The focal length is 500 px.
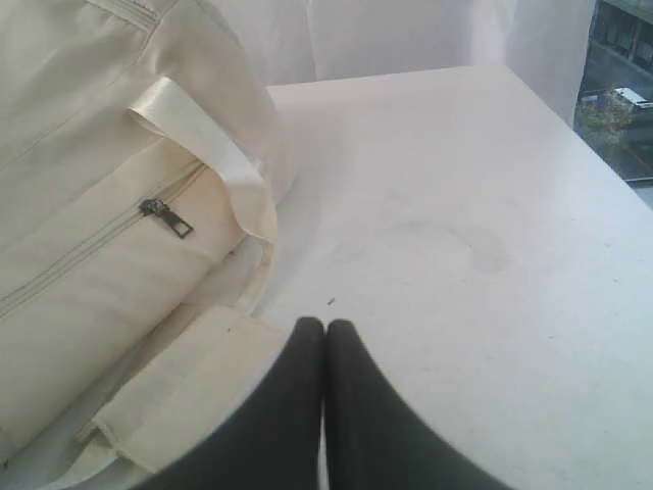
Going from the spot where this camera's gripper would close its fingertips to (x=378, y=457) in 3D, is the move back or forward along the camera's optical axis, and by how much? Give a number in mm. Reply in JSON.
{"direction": "back", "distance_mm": 54}

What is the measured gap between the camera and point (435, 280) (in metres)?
0.362

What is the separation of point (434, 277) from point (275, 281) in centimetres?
11.7

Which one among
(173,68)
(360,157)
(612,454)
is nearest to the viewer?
(612,454)

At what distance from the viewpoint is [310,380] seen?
88mm

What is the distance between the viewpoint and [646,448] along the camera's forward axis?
246 millimetres

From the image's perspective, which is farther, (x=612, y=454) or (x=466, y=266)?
(x=466, y=266)

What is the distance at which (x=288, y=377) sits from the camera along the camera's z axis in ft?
0.288

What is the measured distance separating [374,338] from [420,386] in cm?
4.5

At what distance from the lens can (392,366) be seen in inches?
12.01

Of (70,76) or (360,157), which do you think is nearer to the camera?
(70,76)

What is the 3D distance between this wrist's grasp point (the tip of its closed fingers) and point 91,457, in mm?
207

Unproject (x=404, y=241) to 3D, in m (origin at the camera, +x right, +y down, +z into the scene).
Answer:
(0.064, 0.015, 0.402)

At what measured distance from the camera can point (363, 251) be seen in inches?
15.67

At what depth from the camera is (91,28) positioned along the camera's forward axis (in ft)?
1.059

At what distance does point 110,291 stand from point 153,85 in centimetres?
13.9

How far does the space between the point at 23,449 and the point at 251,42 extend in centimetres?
61.7

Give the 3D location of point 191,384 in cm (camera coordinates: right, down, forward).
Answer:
(-7.9, 9.5, 29.7)

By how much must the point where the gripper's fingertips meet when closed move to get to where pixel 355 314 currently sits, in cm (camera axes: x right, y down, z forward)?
(2.1, 3.1, 22.4)

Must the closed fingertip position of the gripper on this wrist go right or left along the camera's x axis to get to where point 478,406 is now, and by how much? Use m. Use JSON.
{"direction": "right", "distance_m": 0.084}

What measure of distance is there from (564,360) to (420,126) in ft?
1.117

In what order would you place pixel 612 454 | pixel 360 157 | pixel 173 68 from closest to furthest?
1. pixel 612 454
2. pixel 173 68
3. pixel 360 157

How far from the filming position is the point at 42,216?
29.4cm

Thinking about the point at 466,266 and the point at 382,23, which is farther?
the point at 382,23

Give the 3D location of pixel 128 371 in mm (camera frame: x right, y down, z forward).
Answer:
(-121, 91, 312)

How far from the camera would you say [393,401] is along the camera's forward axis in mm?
83

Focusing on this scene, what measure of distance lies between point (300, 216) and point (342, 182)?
67 millimetres
